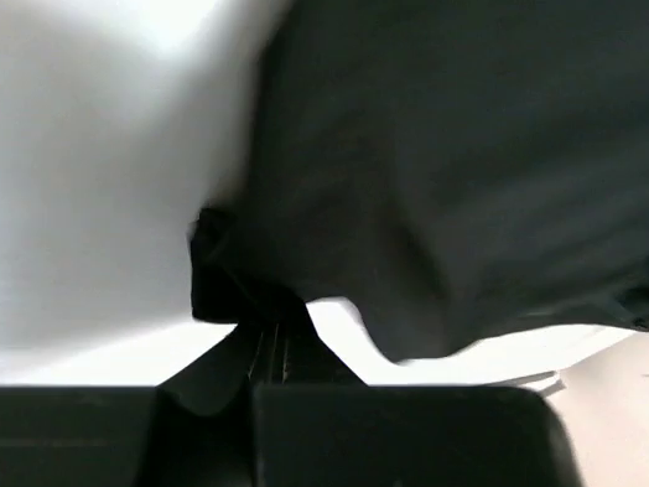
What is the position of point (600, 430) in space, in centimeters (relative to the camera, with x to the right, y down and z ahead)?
(43.5, 29.6, 77.9)

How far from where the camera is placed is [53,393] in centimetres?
3.3

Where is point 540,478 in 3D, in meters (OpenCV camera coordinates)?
(0.014, 0.015, 0.031)

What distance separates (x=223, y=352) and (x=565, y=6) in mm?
101

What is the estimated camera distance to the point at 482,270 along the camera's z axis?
20.4 cm

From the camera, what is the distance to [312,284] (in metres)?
0.157

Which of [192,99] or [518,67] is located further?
[518,67]

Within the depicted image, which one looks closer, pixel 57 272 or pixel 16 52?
pixel 16 52

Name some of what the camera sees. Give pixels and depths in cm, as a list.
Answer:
- shorts (470, 150): 13.3 cm

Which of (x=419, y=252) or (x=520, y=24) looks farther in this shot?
(x=419, y=252)

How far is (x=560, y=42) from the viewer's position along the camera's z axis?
0.113 m

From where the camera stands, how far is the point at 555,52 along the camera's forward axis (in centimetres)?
11.5

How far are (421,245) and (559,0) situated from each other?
0.082 meters

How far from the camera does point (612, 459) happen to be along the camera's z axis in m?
0.765

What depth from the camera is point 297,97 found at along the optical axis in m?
0.093

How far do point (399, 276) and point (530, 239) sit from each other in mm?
61

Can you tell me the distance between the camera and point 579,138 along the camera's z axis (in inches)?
5.98

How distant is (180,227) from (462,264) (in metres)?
0.119
